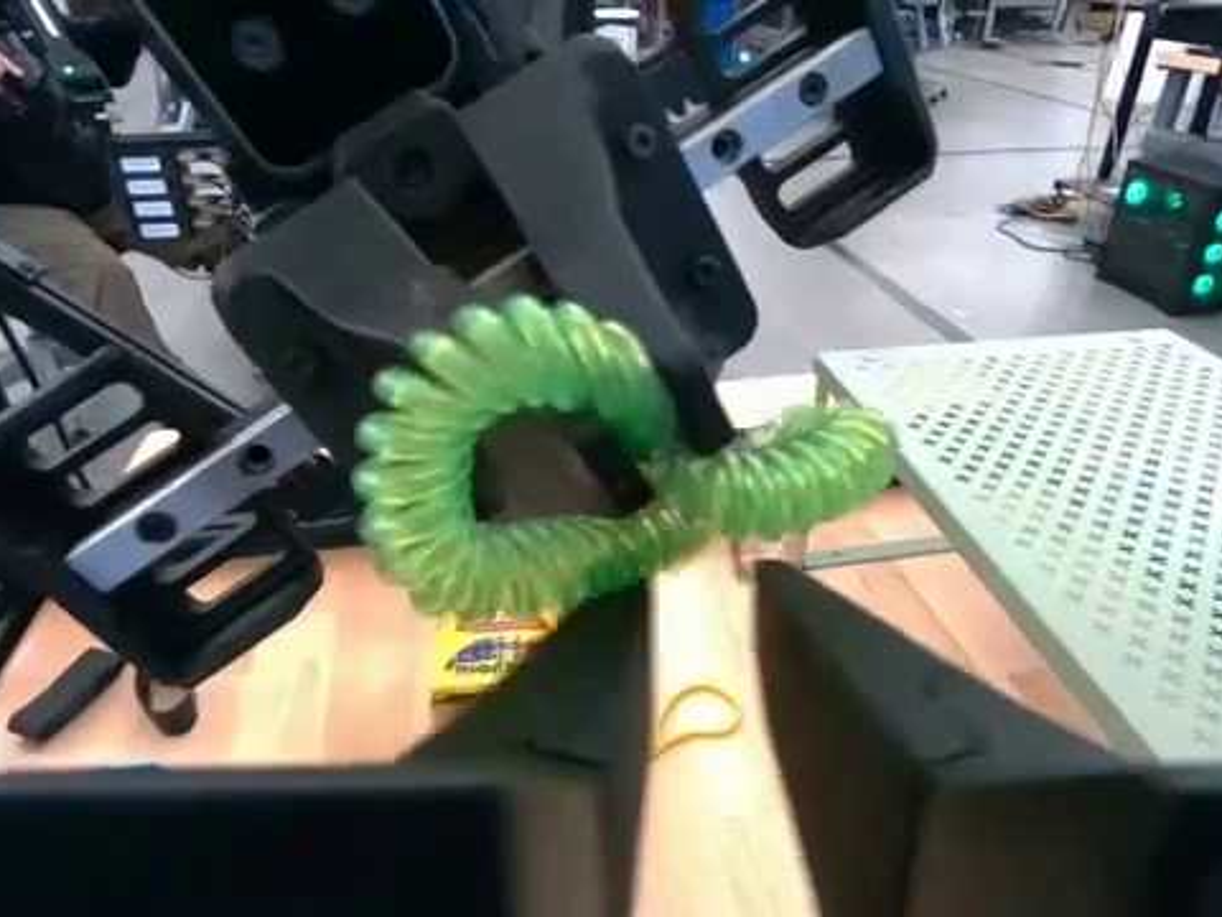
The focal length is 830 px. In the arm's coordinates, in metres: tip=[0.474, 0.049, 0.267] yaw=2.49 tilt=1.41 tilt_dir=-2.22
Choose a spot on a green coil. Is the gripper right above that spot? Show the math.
Green coil: at (528, 355)
Going straight down, the gripper lands: below the image
Error right in the image ≈ -0.021 m
Error up in the image ≈ -0.012 m, ignoring height (the point only appears above the landing spot because of the viewpoint)
Image right, in the arm's axes = (cos(yaw), sin(yaw)) = (cos(2.49), sin(2.49)) = (-0.795, 0.606)
Image up, in the arm's axes = (-sin(yaw), cos(yaw)) = (-0.606, -0.795)
Move = error right × image right + error up × image up = -0.021 × (-0.795, 0.606) + (-0.012) × (-0.606, -0.795) = (0.024, -0.003) m
New position = tip + move = (0.474, 0.049) + (0.024, -0.003) = (0.498, 0.046) m
Length of the move = √(0.024² + (-0.003)²) = 0.024 m
Lined up (within 0.02 m)? 0.024 ≥ 0.02, so no
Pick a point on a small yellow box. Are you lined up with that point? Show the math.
Small yellow box: at (482, 648)
Going straight down, the gripper lands: below the image
Error right in the image ≈ -0.103 m
Error up in the image ≈ 0.271 m
Image right, in the arm's axes = (cos(yaw), sin(yaw)) = (cos(2.49), sin(2.49)) = (-0.795, 0.606)
Image up, in the arm's axes = (-sin(yaw), cos(yaw)) = (-0.606, -0.795)
Move = error right × image right + error up × image up = -0.103 × (-0.795, 0.606) + 0.271 × (-0.606, -0.795) = (-0.082, -0.278) m
New position = tip + move = (0.474, 0.049) + (-0.082, -0.278) = (0.392, -0.229) m
Length of the move = √((-0.082)² + (-0.278)²) = 0.290 m
Lined up (within 0.02 m)? 0.290 ≥ 0.02, so no
